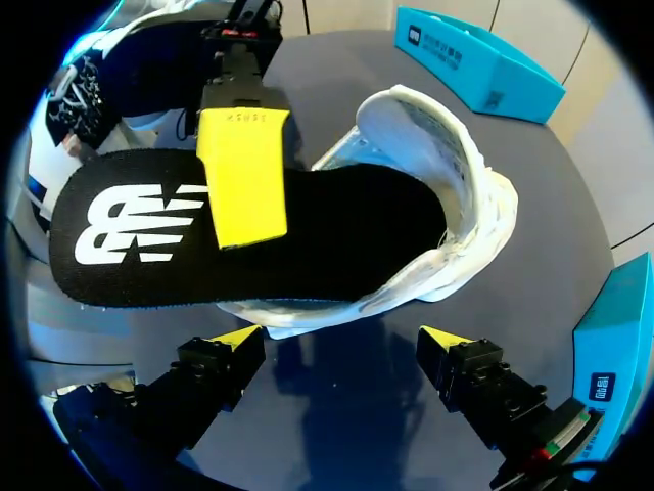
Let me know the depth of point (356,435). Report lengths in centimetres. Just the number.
15.3

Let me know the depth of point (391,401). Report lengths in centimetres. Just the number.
16.4

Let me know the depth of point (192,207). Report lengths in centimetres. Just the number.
5.5

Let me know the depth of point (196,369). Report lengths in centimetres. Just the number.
5.5

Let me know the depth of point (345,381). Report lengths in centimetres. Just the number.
17.2

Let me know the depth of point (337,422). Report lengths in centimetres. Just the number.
15.9

